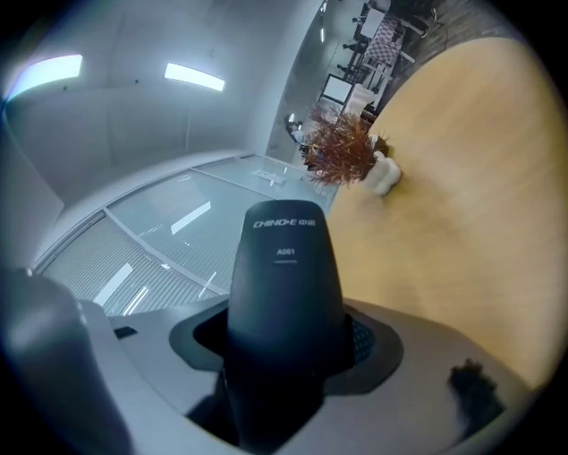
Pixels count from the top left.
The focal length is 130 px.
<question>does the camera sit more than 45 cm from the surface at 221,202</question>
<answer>yes</answer>
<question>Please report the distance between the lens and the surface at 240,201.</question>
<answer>It's 116.5 cm away.</answer>
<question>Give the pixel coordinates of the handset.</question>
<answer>286,286</answer>
